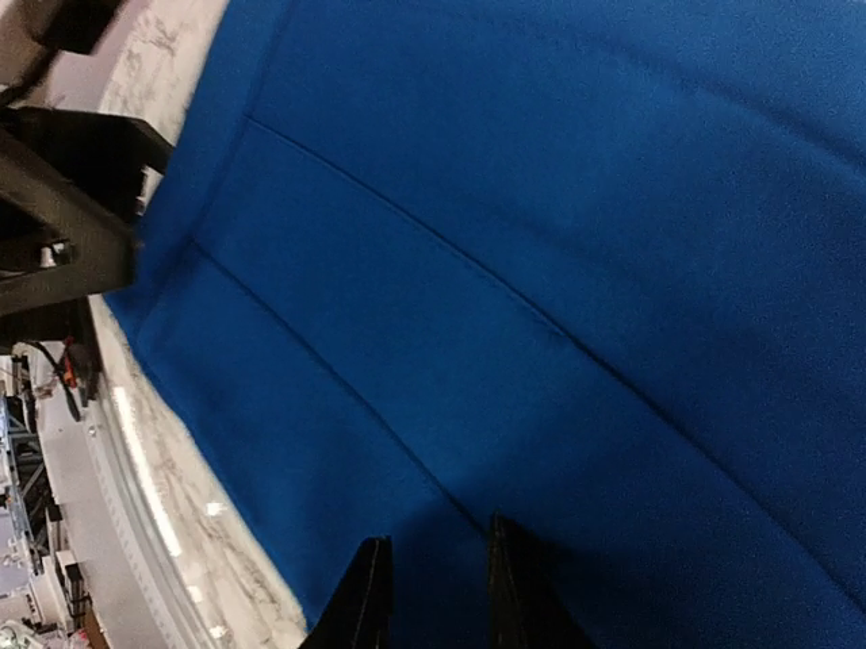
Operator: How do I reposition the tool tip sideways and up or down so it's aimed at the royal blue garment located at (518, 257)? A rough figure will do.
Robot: Needs 2 cm to the right and 6 cm up to point at the royal blue garment.
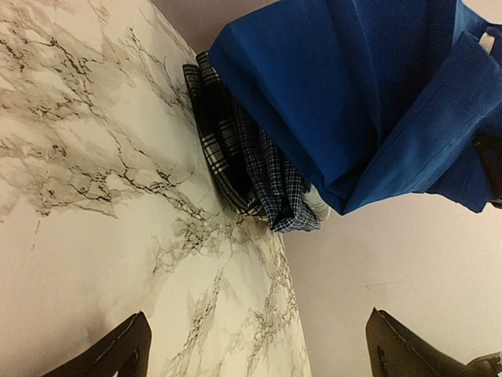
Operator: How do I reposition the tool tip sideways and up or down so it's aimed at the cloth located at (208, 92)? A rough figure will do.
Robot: Needs 5 cm to the left and 7 cm up to point at the cloth located at (208, 92).
